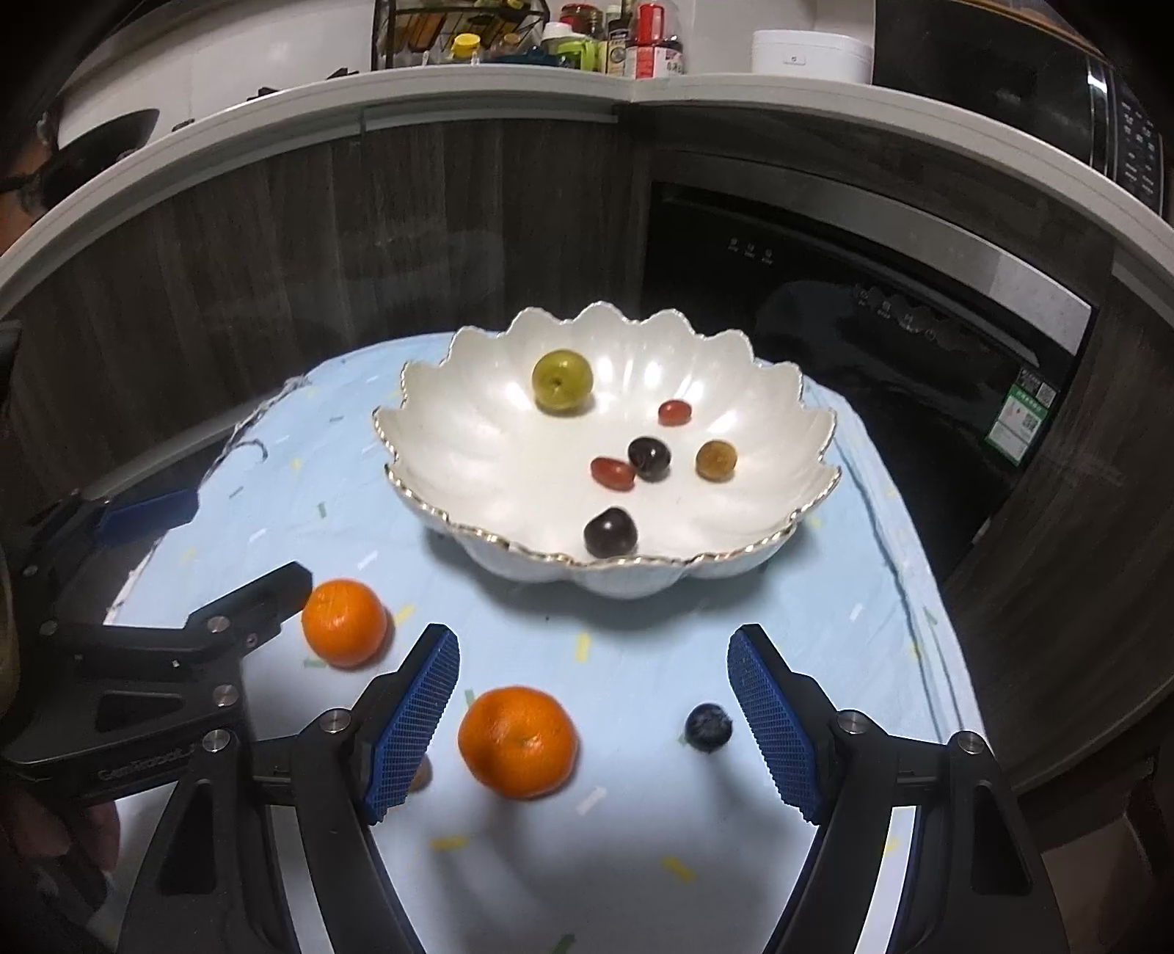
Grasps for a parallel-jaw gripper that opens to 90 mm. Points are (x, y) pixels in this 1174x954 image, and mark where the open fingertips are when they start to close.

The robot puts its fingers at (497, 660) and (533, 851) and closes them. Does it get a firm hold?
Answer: Yes

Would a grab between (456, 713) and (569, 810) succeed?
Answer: Yes

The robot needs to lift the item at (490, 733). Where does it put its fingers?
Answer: [[447, 776], [594, 718]]

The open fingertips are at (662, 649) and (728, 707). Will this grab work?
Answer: No

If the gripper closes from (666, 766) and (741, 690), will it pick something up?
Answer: Yes

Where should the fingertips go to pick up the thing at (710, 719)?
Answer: [[672, 700], [744, 757]]

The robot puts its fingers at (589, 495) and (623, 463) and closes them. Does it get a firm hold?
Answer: No

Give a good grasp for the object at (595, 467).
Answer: [[567, 454], [657, 509]]

